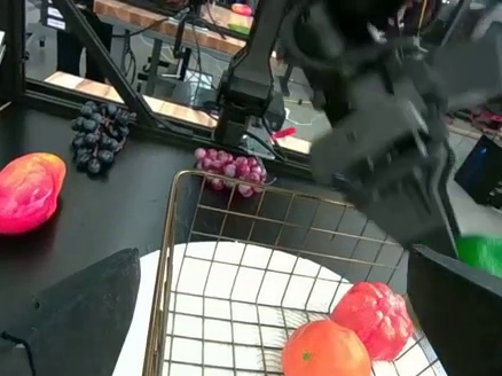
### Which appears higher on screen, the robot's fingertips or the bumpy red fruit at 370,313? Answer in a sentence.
The robot's fingertips are higher in the 2D image.

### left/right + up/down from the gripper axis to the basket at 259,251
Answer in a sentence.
Move the gripper 0.006 m to the right and 0.161 m down.

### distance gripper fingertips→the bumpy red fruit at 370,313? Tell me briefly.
Something like 0.272 m.

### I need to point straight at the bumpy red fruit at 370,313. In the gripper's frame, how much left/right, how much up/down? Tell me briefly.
You'd move 0.105 m to the right and 0.160 m down.

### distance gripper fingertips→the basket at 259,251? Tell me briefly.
Something like 0.356 m.

